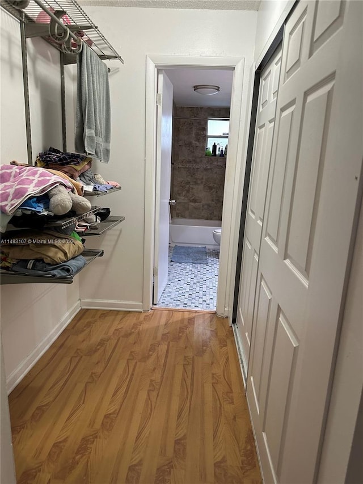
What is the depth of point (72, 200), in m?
1.361
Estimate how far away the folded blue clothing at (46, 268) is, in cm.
144.9
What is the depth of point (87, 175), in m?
2.059
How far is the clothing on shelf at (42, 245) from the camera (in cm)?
146.6
